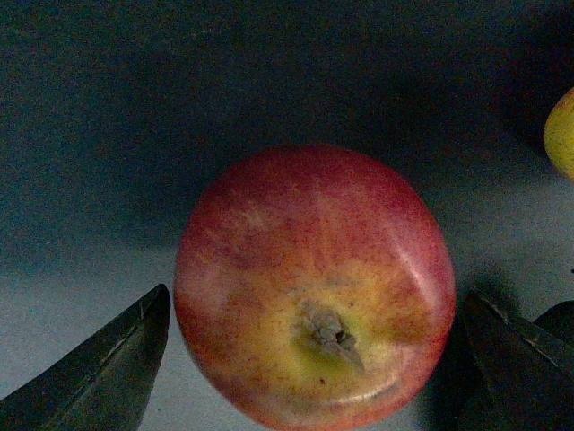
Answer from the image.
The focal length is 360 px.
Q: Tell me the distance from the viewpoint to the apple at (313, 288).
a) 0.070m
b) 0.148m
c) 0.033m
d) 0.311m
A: a) 0.070m
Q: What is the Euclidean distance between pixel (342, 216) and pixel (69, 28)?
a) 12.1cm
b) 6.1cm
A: a) 12.1cm
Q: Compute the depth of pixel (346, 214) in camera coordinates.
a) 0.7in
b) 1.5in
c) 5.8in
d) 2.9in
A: d) 2.9in
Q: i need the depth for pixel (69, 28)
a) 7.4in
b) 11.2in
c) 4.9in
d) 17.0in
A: c) 4.9in
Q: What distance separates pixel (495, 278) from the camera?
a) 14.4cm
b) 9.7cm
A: a) 14.4cm
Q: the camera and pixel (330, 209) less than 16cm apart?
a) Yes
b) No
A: a) Yes
